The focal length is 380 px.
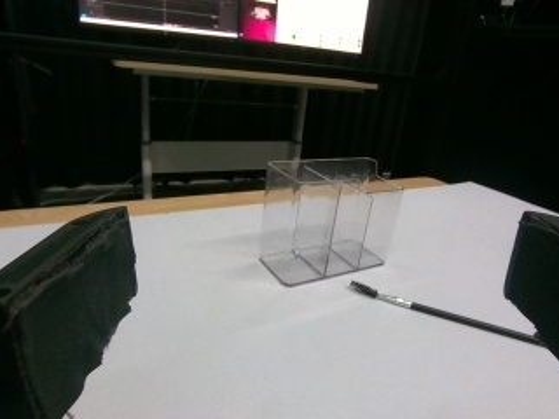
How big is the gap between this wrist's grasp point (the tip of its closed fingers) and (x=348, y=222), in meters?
0.243

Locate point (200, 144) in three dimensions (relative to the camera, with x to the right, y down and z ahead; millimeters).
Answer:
(-377, -311, 1808)

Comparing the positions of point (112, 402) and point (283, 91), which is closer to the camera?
point (112, 402)

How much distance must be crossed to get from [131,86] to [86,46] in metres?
1.117

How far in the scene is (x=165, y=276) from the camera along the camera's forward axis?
0.341 metres

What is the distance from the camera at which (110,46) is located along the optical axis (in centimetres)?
99.8

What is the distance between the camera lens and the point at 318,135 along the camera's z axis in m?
2.535

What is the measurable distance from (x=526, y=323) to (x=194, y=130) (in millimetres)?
1986

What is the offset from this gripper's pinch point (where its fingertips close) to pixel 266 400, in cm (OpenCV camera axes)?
(-1.9, 10.9, 11.7)

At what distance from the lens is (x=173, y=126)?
2.067 metres

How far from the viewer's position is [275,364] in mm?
259

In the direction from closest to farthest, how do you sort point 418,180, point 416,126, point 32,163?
1. point 418,180
2. point 32,163
3. point 416,126

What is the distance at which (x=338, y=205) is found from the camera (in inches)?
13.08

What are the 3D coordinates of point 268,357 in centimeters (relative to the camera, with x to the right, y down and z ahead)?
(-0.8, 10.3, 26.5)

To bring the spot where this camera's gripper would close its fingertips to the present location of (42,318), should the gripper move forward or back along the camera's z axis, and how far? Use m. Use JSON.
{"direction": "back", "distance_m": 0.054}

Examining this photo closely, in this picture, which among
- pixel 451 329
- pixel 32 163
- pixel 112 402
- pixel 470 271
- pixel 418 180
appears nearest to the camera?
pixel 112 402

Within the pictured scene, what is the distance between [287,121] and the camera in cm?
230.8

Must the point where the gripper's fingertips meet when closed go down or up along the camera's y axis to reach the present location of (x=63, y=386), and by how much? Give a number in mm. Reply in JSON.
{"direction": "down", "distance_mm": 23}

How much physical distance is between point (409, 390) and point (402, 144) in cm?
152.9

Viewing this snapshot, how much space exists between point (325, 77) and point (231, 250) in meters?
1.087

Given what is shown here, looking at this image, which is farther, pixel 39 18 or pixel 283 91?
pixel 283 91

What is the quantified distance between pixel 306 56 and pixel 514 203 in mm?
1449

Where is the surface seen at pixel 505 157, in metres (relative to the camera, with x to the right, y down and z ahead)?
(0.775, -0.177, 1.281)

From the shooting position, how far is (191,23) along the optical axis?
60.95 inches

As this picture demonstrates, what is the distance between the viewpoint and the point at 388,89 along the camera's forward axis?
2608 millimetres

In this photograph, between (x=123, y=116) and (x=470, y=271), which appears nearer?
(x=470, y=271)

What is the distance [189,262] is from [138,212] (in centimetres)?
17.9
